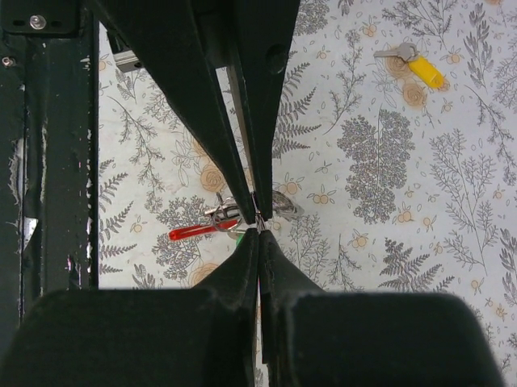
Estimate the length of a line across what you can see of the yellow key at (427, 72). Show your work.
Physical size ≈ 4.5 cm
Edges: (414, 59), (441, 86)
Size in pixels = √((441 - 414)² + (86 - 59)²) = 38 px
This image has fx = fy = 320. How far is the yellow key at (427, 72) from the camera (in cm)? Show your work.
Depth = focal length · physical size / size in pixels = 320 · 4.5 / 38 = 37.9 cm
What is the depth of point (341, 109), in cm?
34.8
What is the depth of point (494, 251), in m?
0.35
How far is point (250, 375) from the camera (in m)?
0.07
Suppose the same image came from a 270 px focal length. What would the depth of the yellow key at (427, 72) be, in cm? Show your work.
Depth = focal length · physical size / size in pixels = 270 · 4.5 / 38 = 32.0 cm
